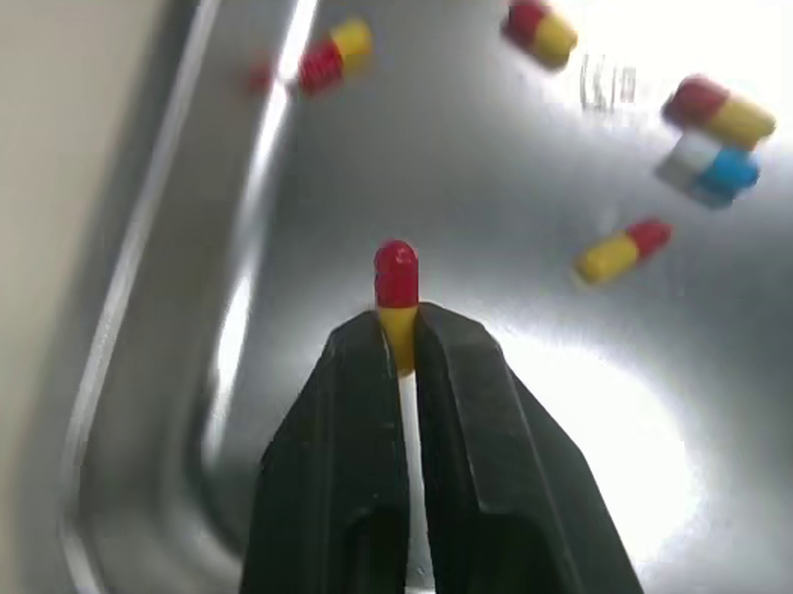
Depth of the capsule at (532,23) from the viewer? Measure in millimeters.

approx. 147 millimeters

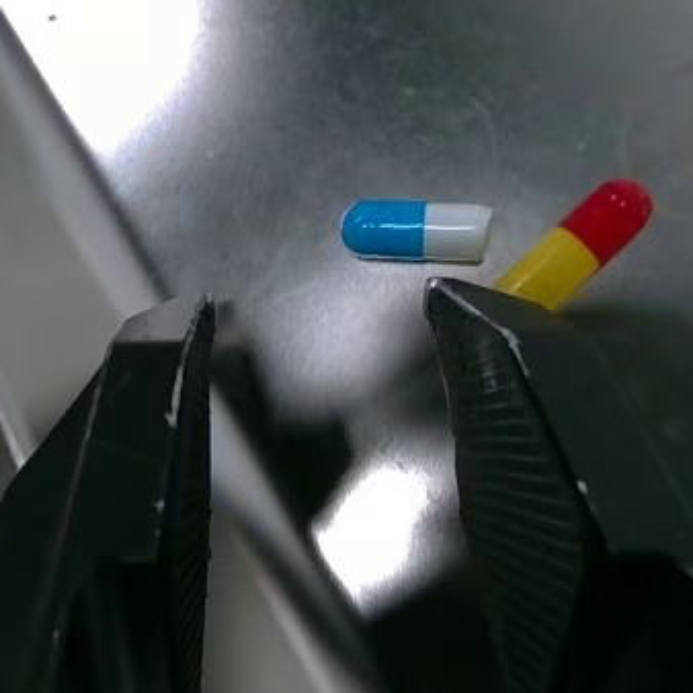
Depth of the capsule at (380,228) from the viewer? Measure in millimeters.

approx. 107 millimeters

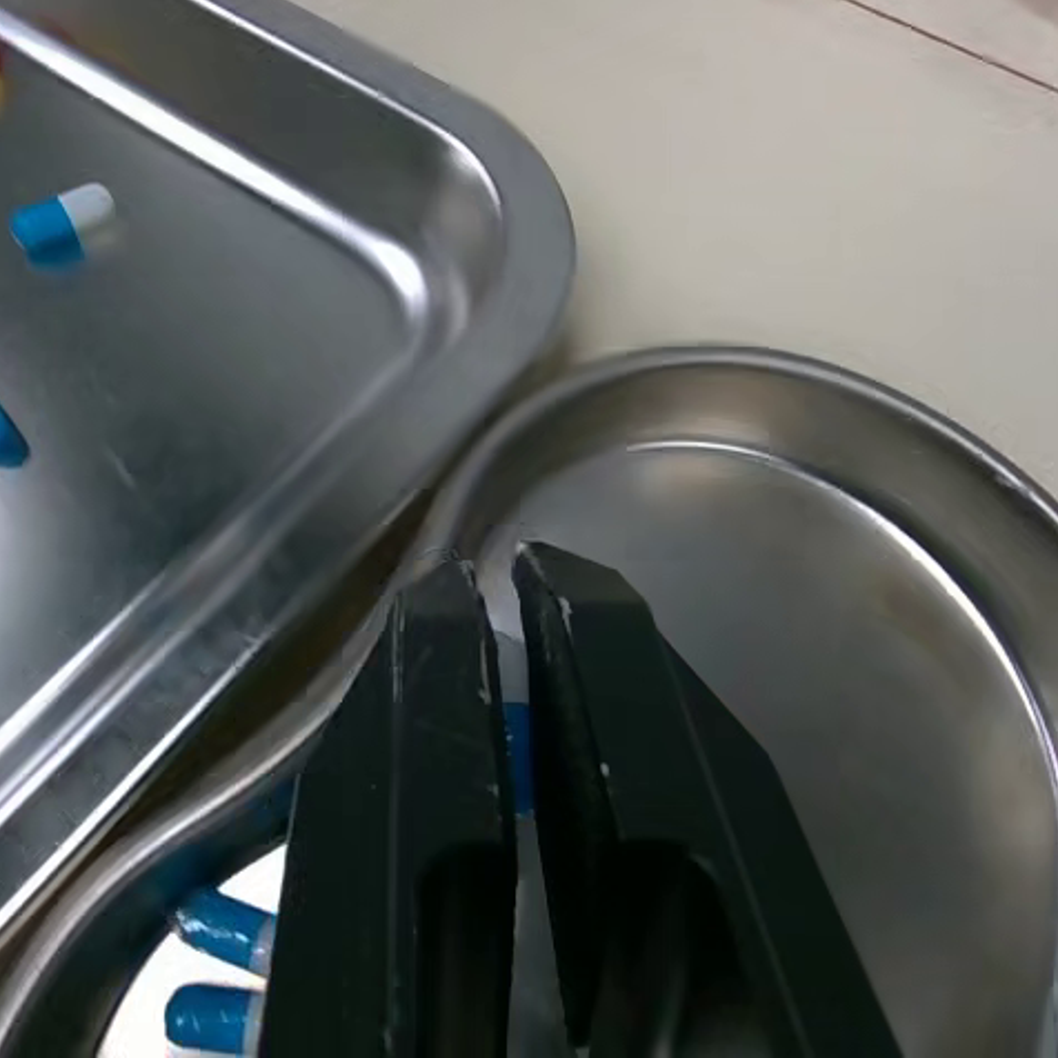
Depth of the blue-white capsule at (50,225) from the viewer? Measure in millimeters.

approx. 177 millimeters

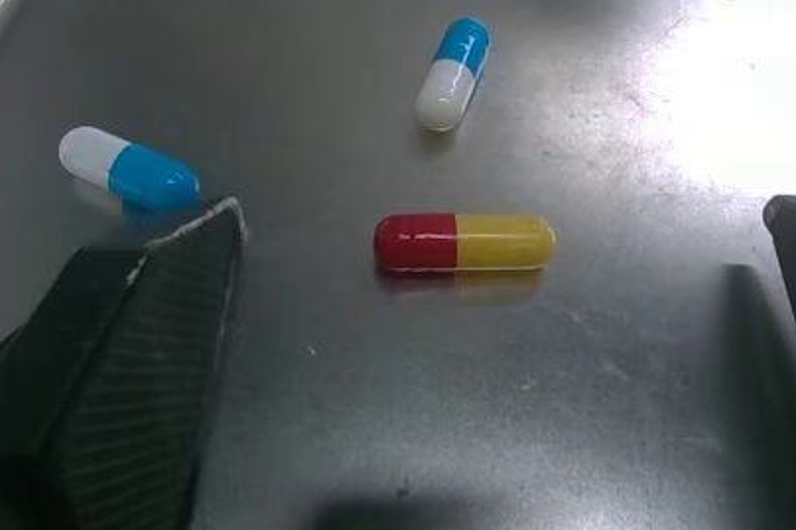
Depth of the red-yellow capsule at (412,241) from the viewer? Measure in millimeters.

approx. 100 millimeters

